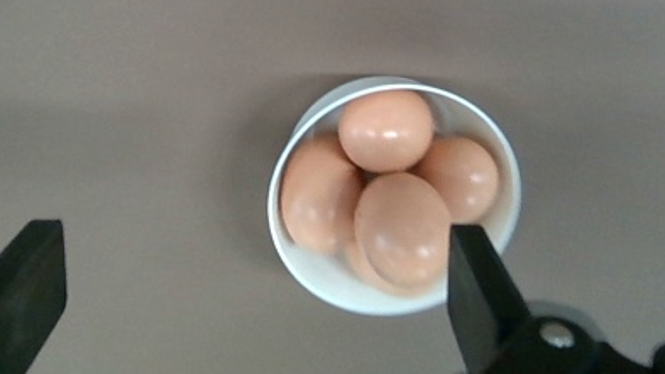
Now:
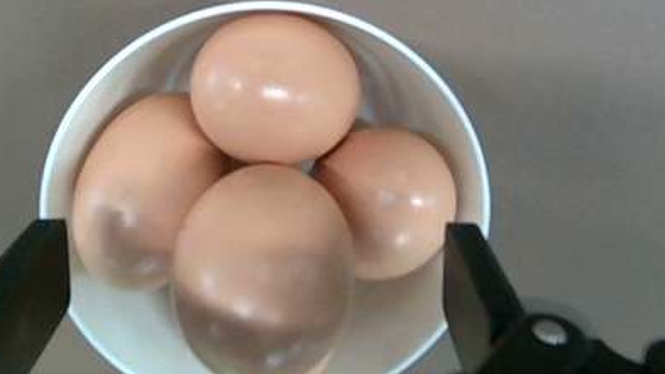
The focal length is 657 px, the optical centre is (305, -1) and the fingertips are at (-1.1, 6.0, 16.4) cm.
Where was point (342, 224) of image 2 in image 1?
[439, 198]
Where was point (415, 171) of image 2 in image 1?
[473, 162]
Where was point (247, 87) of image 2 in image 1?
[375, 133]
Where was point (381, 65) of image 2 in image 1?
[442, 102]
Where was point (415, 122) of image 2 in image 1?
[467, 131]
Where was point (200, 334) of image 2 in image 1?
[383, 265]
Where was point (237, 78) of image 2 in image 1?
[369, 130]
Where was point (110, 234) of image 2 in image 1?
[311, 225]
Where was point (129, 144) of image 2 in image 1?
[310, 174]
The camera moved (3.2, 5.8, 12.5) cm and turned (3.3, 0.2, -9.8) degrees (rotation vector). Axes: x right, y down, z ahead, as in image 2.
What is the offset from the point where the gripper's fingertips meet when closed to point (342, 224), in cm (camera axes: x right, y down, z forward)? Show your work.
Match in image 1: (439, 198)
Lens distortion: small
With the camera's turn undone = (439, 198) rotated by (-3.3, -0.2, 9.8) degrees = (400, 260)
Shift in x = 400 - 342 = 58 px
Pixels from centre = 400 - 305 = 95 px
Depth = (focal length * move right - pixels from centre * move ahead) / shift = (657 * 3.2 - 95 * 12.5) / 58 = (2102.4 - 1187.5) / 58 = 914.9 / 58 = 15.8 cm
Right of the camera = (x - centre x) * depth / focal length = (342 - 305) * 15.8 / 657 = 0.9 cm
Down from the camera = (y - centre y) * depth / focal length = (224 - (-1)) * 15.8 / 657 = 5.4 cm
Offset = (right, down, depth) - fingertips = (0.9, 5.4, 15.8) - (-1.1, 6.0, 16.4) = (2.0, -0.6, -0.6) cm
Is that point where the fingertips would close? yes
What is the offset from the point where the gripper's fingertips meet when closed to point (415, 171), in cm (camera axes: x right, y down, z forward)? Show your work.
Match in image 1: (473, 162)
Lens distortion: small
With the camera's turn undone = (473, 162) rotated by (-3.3, -0.2, 9.8) degrees = (440, 229)
Shift in y = 229 - 171 = 58 px
Pixels from centre = 229 - (-1) = 230 px
Depth = (focal length * move down - pixels from centre * move ahead) / shift = (657 * 5.8 - 230 * 12.5) / 58 = (3810.6 - 2875) / 58 = 935.6 / 58 = 16.1 cm
Right of the camera = (x - centre x) * depth / focal length = (415 - 305) * 16.1 / 657 = 2.7 cm
Down from the camera = (y - centre y) * depth / focal length = (171 - (-1)) * 16.1 / 657 = 4.2 cm
Offset = (right, down, depth) - fingertips = (2.7, 4.2, 16.1) - (-1.1, 6.0, 16.4) = (3.8, -1.8, -0.3) cm
Is that point where the fingertips would close? maybe
